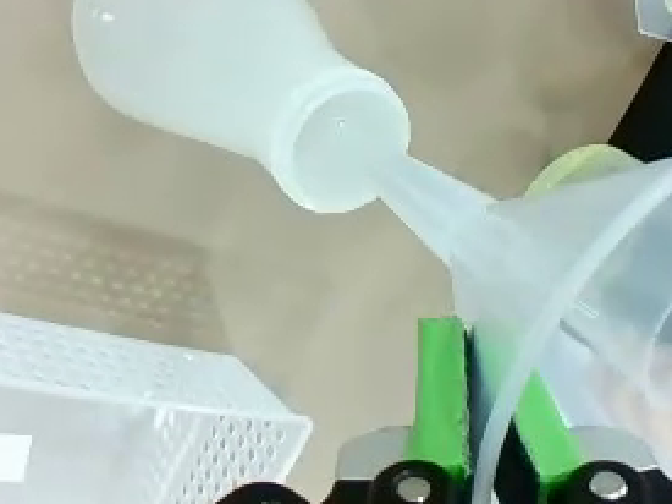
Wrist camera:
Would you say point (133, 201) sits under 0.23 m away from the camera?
Nope

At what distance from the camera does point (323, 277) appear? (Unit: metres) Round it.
0.53 m

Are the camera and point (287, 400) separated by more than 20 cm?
Yep

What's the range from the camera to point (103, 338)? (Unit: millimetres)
462 mm

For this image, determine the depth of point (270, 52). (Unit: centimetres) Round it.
29 cm

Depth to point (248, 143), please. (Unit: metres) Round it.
0.29 m

